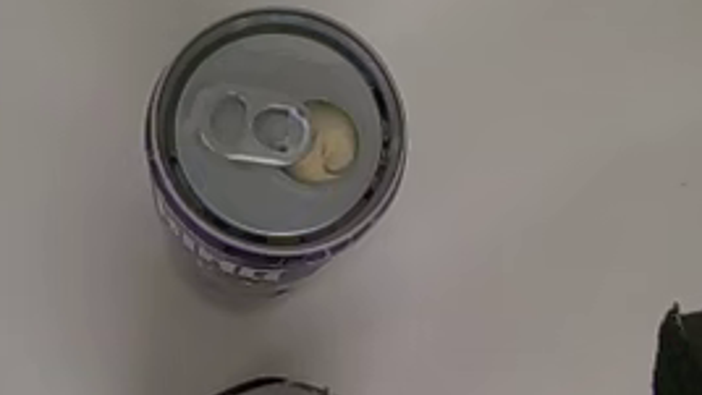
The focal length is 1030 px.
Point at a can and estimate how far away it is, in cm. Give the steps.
Pixel: (273, 142)
Endpoints: (195, 41), (350, 248)
Apparent size = √((350 - 195)² + (248 - 41)²) = 259 px
True size ≈ 5.6 cm
Depth = focal length × true size / apparent size = 1030 × 5.6 / 259 = 22.3 cm
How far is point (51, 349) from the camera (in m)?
0.353
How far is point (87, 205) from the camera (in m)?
0.360
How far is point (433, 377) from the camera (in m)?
0.375
